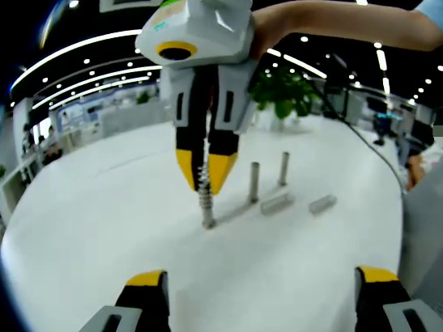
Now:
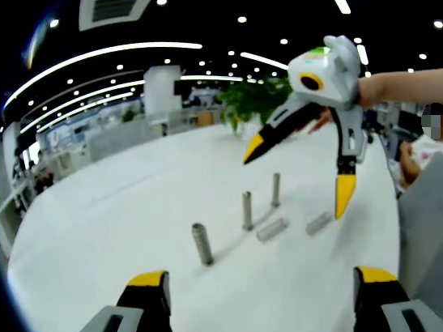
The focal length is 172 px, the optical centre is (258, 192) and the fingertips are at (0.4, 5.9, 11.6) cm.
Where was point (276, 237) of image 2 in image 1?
[280, 211]
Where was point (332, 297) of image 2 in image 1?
[332, 278]
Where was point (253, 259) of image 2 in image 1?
[256, 230]
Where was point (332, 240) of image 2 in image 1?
[335, 223]
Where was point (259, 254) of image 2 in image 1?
[262, 226]
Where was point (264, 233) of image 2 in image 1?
[268, 206]
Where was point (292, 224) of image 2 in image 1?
[296, 202]
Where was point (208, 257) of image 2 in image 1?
[210, 221]
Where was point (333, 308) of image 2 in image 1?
[335, 293]
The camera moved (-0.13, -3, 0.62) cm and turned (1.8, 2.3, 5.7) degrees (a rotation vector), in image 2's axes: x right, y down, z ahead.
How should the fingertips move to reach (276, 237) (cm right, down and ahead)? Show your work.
Same point in image 1: (280, 211)
Lens distortion: small
Without the rotation = (280, 211) rotated by (-1.8, -2.3, -5.7) degrees = (275, 214)
Shift in y = 214 − 237 = -23 px
Pixels from centre = 214 − 192 = 22 px
Depth = (focal length × move down − pixels from centre × move ahead) ÷ shift = (172 × (-3) − 22 × 0.62) ÷ (-23) = (-516 − 13.64) ÷ (-23) = -529.64 ÷ (-23) = 23.0 cm
Right of the camera ≈ 2.4 cm
Down from the camera ≈ 6.2 cm
Offset = (right, down, depth) − fingertips = (2.4, 6.2, 23.0) − (0.4, 5.9, 11.6) = (2.0, 0.3, 11.4) cm
Would the fingertips close on that exact spot? no
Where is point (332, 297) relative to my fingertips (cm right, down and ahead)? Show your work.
Same point in image 1: (332, 278)
Lens distortion: too large to triangulate
Depth ≈ 14.4 cm
Right of the camera ≈ 7.7 cm
Down from the camera ≈ 11.1 cm
Offset = (right, down, depth) − fingertips = (7.7, 11.1, 14.4) − (0.4, 5.9, 11.6) = (7.3, 5.2, 2.8) cm
Would the fingertips close on that exact spot? no
